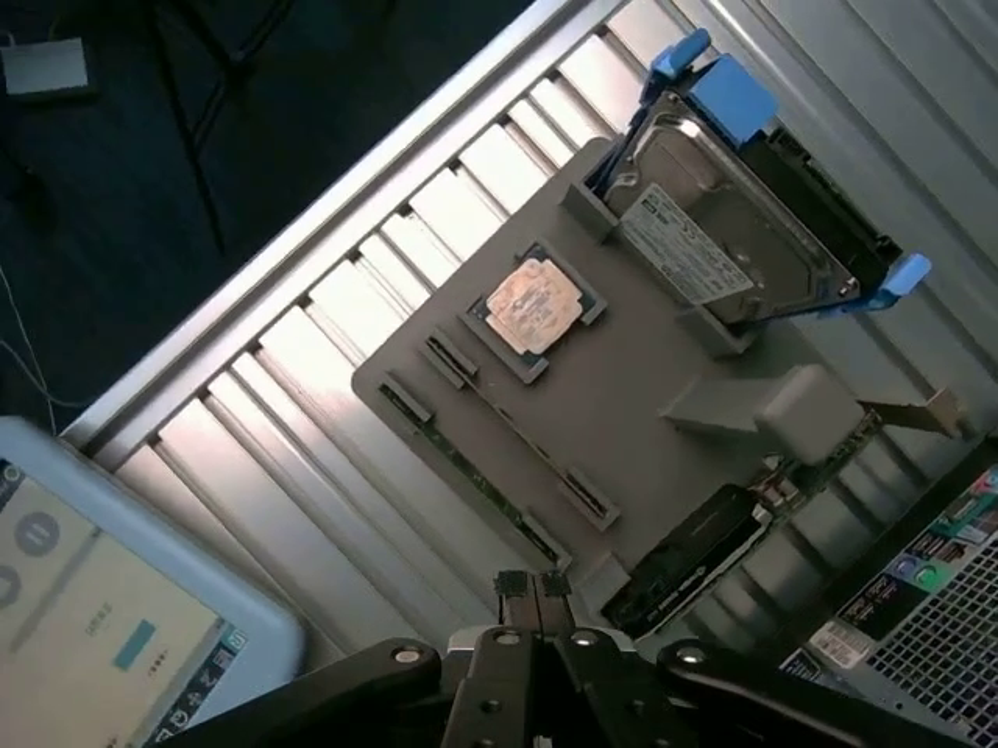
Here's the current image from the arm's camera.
The estimated width of the square silver processor is 49mm.
The upright dark expansion card appears at a camera distance of 292mm.
Checking the white tablet against the blue caddy, the farther from the camera turns out to be the white tablet.
